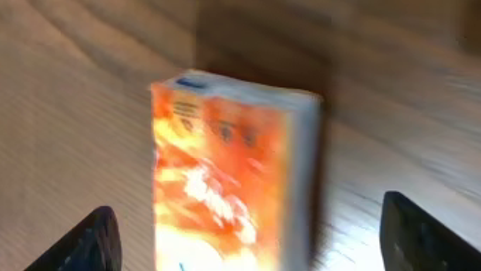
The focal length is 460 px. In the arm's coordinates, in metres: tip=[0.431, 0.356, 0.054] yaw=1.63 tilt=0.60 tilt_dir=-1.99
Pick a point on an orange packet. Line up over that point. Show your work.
Orange packet: pixel (236, 129)
Spot straight below the gripper: (341, 151)
Gap right in the image ≈ -0.021 m
Gap up in the image ≈ 0.012 m
Image right, in the arm's axes = (cos(yaw), sin(yaw)) = (cos(1.63), sin(1.63)) = (-0.059, 0.998)
Image up, in the arm's axes = (-sin(yaw), cos(yaw)) = (-0.998, -0.059)
Move = gap right × image right + gap up × image up = -0.021 × (-0.059, 0.998) + 0.012 × (-0.998, -0.059) = (-0.011, -0.022) m
Goal = tip + move = (0.431, 0.356) + (-0.011, -0.022) = (0.420, 0.334) m
Distance to move = √((-0.011)² + (-0.022)²) = 0.025 m
Lined up to begin with (within 0.02 m)? 0.025 ≥ 0.02, so no
